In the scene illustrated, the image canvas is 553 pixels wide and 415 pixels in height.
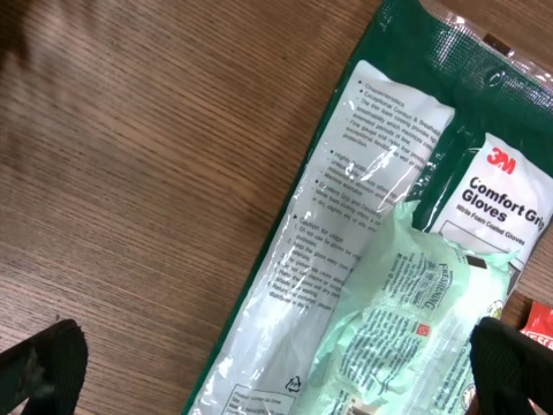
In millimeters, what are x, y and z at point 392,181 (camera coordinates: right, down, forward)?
(56, -12, 179)

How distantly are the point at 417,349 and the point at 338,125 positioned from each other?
0.104 metres

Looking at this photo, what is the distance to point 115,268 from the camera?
0.175 meters

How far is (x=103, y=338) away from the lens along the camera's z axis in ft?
0.582

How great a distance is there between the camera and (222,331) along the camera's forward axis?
184 mm

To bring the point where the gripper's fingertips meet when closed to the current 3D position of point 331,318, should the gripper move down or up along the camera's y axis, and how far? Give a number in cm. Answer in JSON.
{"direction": "down", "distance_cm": 2.2}

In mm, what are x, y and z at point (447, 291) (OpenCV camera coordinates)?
(69, 34, 150)

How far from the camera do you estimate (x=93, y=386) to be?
0.179m

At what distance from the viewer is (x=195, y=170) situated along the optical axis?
0.175 metres

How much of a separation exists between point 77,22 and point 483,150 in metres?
0.194

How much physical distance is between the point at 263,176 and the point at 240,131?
0.024 metres

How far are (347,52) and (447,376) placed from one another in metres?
0.152

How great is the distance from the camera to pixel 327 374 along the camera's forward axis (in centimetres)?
16.1

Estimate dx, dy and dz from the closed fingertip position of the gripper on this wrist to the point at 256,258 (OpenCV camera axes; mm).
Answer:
(-10, -9, 87)

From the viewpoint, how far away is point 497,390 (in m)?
0.083

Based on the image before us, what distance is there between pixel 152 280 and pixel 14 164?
0.079 metres

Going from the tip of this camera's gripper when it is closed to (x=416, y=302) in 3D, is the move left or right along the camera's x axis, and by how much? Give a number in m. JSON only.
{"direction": "right", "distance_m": 0.056}

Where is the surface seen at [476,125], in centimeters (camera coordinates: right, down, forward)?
(9.8, -4.0, 18.1)

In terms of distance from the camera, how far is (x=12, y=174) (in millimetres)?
166

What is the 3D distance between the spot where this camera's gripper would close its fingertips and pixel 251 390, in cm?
10.9

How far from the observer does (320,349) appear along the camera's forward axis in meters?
0.175

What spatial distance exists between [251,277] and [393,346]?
0.233ft
